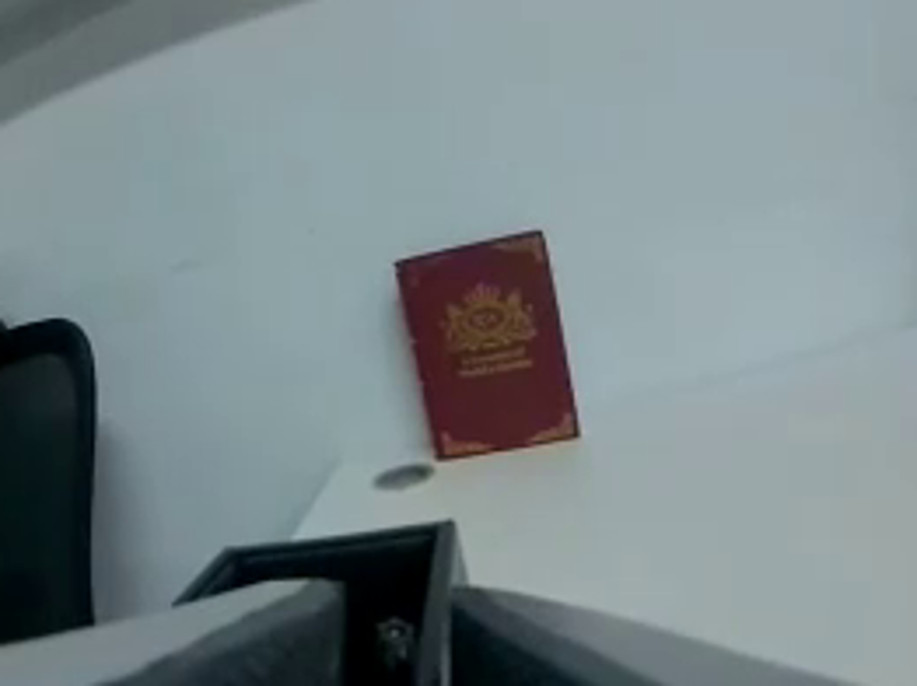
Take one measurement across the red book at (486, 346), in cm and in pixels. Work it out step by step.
Real size ~ 15.5 cm
Opposite edges: (414, 360), (562, 333)
Size in the image = sqrt((562 - 414)**2 + (360 - 333)**2) = 150 px
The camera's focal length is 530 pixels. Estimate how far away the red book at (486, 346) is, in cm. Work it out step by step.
Distance = focal length * real size / size in the image = 530 * 15.5 / 150 = 54.8 cm
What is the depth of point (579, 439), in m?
0.525
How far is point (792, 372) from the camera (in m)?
0.520
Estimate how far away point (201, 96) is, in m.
0.613
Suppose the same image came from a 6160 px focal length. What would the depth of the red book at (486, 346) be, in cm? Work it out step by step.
Distance = focal length * real size / size in the image = 6160 * 15.5 / 150 = 636.5 cm
